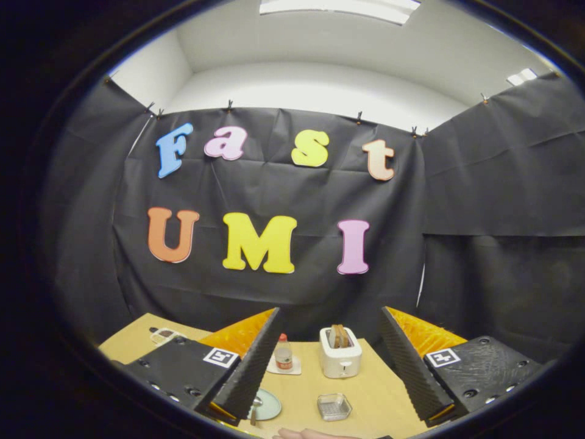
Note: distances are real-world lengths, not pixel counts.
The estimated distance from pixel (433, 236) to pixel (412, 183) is 370 mm.
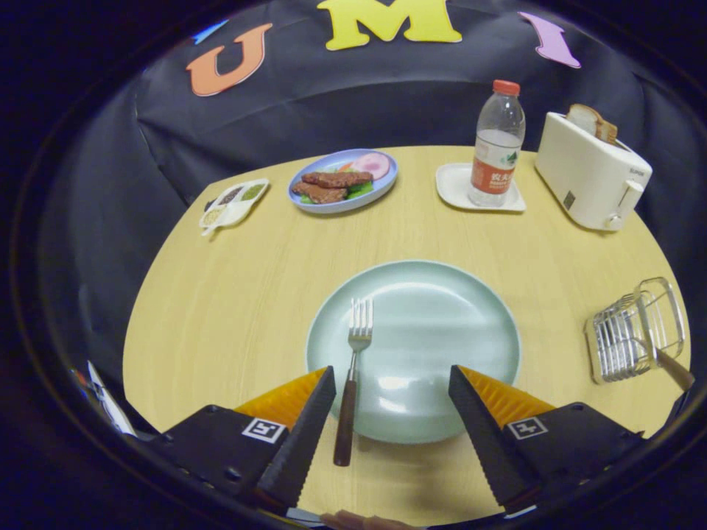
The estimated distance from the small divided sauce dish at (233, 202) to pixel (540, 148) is 666 mm.
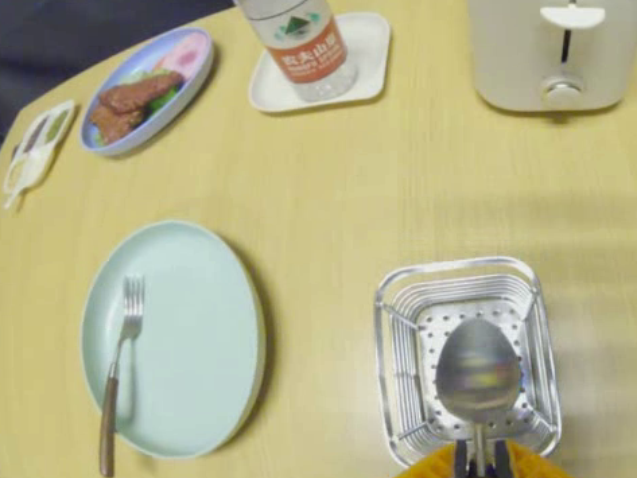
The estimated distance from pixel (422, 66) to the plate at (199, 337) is 331 mm.
